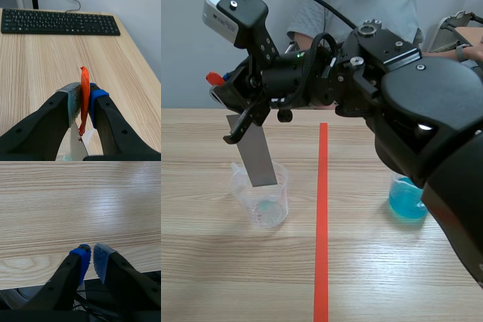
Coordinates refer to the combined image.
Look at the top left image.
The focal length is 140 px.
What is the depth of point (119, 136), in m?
0.063
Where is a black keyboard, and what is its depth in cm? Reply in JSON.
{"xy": [59, 22], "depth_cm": 50.0}
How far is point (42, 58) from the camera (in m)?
0.412
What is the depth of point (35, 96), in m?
0.340
